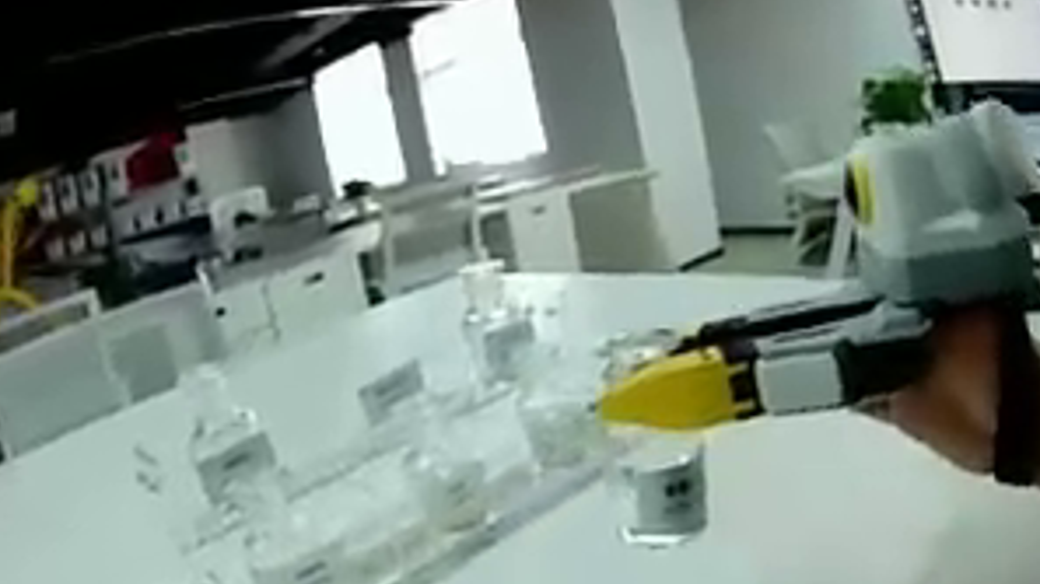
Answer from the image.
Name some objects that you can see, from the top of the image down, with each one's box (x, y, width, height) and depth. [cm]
green potted plant: [861, 66, 70, 67], 258.1 cm
white chair: [378, 189, 105, 108], 294.9 cm
clear glass bottle: [459, 262, 77, 130], 55.1 cm
white chair: [98, 283, 126, 119], 115.4 cm
clear glass bottle: [602, 332, 105, 214], 31.0 cm
clear glass bottle: [518, 346, 84, 130], 54.2 cm
clear glass bottle: [186, 364, 94, 150], 41.6 cm

